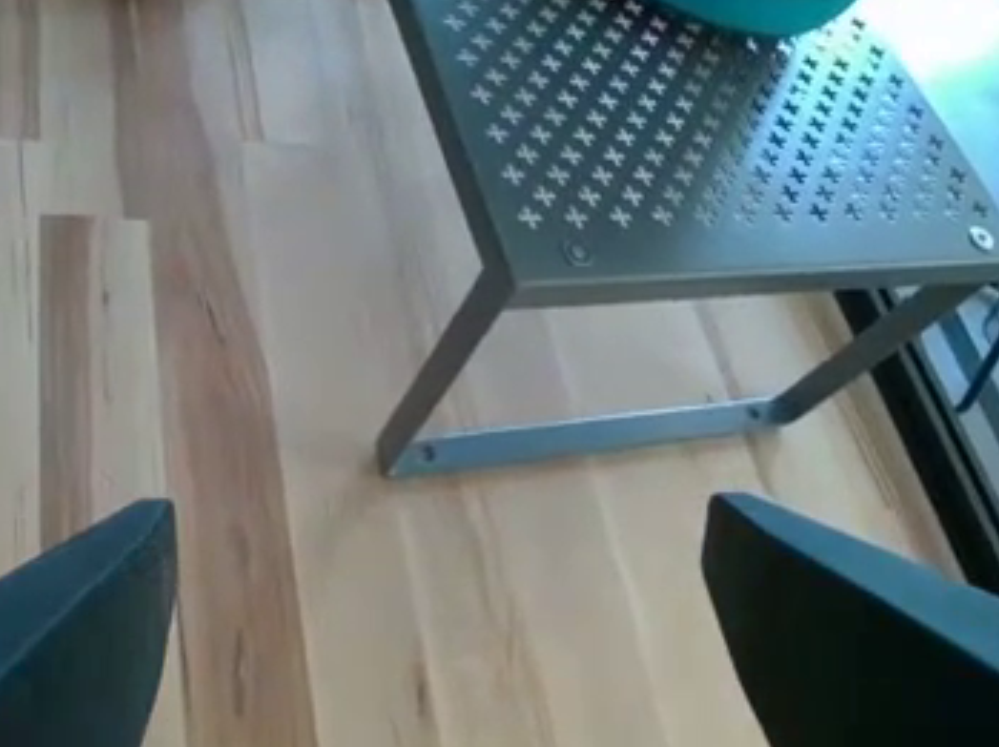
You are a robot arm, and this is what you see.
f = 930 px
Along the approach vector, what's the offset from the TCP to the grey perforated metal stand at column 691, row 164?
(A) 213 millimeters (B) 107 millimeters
(A)
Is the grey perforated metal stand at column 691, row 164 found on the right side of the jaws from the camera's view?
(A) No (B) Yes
(B)
